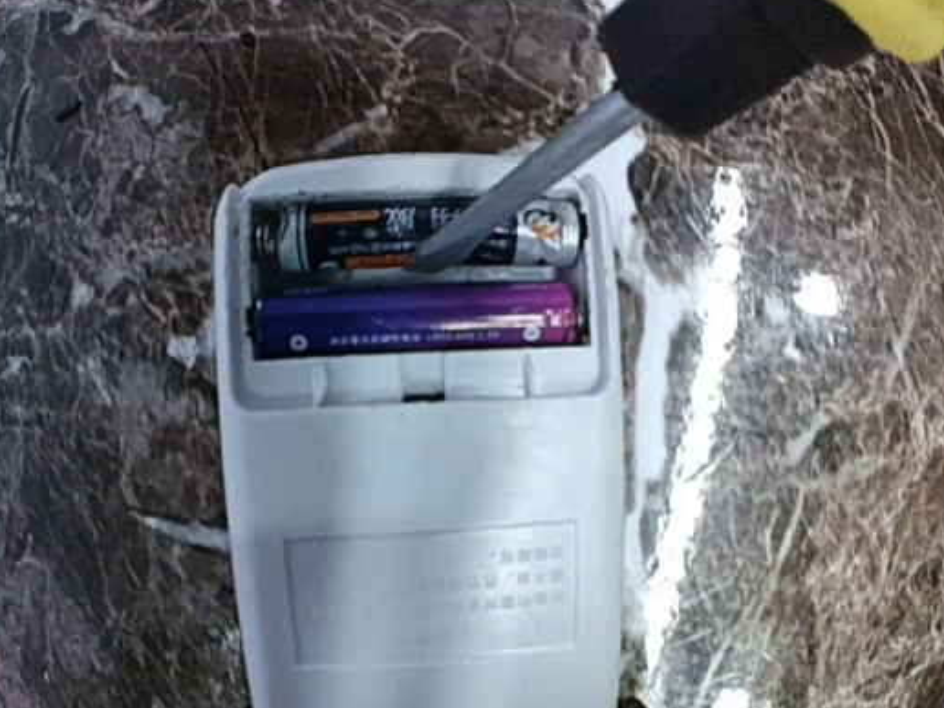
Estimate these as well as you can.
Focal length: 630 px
> The battery at pixel (357, 319) — depth?
8.0 centimeters
> How long is the battery at pixel (357, 319)?
4.3 centimeters
> Give me the depth of the screwdriver.
3.2 centimeters
